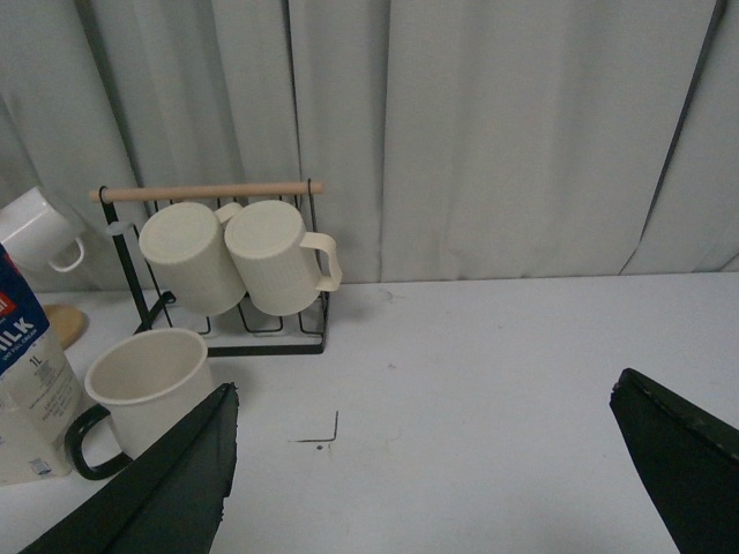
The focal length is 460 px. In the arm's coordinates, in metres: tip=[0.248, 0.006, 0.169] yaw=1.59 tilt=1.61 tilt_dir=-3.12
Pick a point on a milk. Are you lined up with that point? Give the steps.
Milk: at (39, 386)
Spot straight below the gripper: below the picture
Error right in the picture ~ -0.277 m
Error up in the picture ~ 0.202 m
Picture right, in the arm's axes = (cos(yaw), sin(yaw)) = (cos(1.59), sin(1.59)) = (-0.019, 1.000)
Picture up, in the arm's axes = (-sin(yaw), cos(yaw)) = (-1.000, -0.019)
Move = error right * picture right + error up * picture up = -0.277 * (-0.019, 1.000) + 0.202 * (-1.000, -0.019) = (-0.197, -0.281) m
Target = tip + move = (0.248, 0.006) + (-0.197, -0.281) = (0.051, -0.275) m
Distance to move = sqrt((-0.197)**2 + (-0.281)**2) = 0.343 m
Lined up (within 0.02 m)? 0.343 >= 0.02, so no
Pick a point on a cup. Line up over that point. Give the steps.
Cup: at (270, 245)
Spot straight below the gripper: below the picture
Error right in the picture ~ -0.103 m
Error up in the picture ~ 0.311 m
Picture right, in the arm's axes = (cos(yaw), sin(yaw)) = (cos(1.59), sin(1.59)) = (-0.019, 1.000)
Picture up, in the arm's axes = (-sin(yaw), cos(yaw)) = (-1.000, -0.019)
Move = error right * picture right + error up * picture up = -0.103 * (-0.019, 1.000) + 0.311 * (-1.000, -0.019) = (-0.309, -0.109) m
Target = tip + move = (0.248, 0.006) + (-0.309, -0.109) = (-0.061, -0.103) m
Distance to move = sqrt((-0.309)**2 + (-0.109)**2) = 0.328 m
Lined up already (within 0.02 m)? 0.328 >= 0.02, so no
